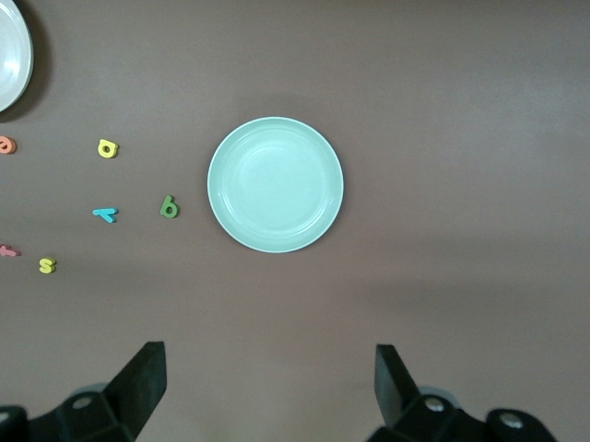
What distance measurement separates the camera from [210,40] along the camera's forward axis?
50.8 centimetres

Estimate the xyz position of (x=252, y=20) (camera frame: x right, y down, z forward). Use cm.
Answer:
(-6.4, -28.6, 50.2)

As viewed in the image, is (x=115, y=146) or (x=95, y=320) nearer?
(x=115, y=146)

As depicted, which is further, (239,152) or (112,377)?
(112,377)

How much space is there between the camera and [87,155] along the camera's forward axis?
542 mm

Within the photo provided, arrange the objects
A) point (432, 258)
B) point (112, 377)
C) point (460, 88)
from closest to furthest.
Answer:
1. point (460, 88)
2. point (432, 258)
3. point (112, 377)

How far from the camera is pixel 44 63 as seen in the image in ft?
1.700

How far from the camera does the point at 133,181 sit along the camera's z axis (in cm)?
54.9

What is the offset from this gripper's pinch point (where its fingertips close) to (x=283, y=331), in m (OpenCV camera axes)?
(-0.012, 0.122, 0.426)

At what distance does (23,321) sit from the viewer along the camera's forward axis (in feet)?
1.958

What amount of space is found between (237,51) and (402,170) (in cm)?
29.8

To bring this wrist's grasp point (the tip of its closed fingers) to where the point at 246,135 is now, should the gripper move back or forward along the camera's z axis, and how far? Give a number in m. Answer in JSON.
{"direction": "forward", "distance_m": 0.356}

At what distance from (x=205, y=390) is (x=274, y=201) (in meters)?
0.354

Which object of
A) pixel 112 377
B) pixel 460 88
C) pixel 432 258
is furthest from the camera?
pixel 112 377

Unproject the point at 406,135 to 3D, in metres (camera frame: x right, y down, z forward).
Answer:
(0.161, -0.129, 0.528)

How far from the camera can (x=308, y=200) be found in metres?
0.543

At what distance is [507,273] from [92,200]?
2.184 feet

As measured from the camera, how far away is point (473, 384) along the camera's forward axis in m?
0.599

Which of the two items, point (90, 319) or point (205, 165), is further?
point (90, 319)

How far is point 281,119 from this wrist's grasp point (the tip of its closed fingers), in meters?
0.397

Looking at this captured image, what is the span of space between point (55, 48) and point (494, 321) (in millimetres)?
795

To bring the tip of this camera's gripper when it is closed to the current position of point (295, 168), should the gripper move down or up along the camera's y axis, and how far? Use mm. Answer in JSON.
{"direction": "up", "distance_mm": 140}

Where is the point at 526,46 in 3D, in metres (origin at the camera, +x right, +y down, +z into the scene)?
(0.326, -0.250, 0.502)

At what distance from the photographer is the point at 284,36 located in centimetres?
50.5

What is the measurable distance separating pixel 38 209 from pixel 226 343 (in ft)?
1.213

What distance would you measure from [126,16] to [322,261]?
1.505 ft

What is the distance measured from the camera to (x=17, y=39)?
499mm
